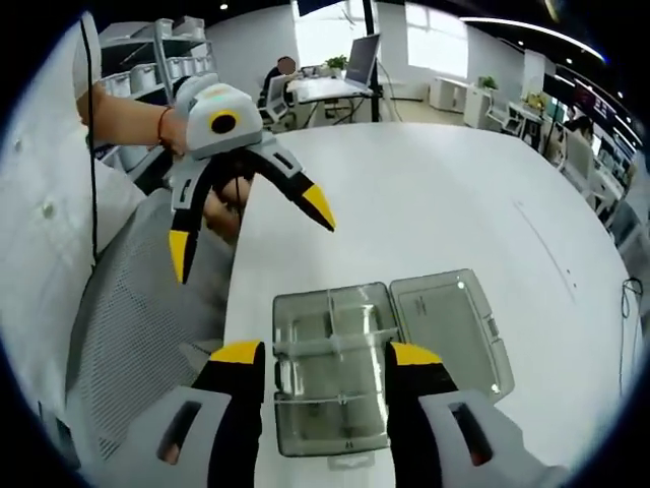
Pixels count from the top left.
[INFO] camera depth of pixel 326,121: 2631 mm
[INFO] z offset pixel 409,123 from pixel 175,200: 473 mm
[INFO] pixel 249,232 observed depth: 347 mm
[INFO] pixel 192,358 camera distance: 200 mm
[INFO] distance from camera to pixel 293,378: 196 mm
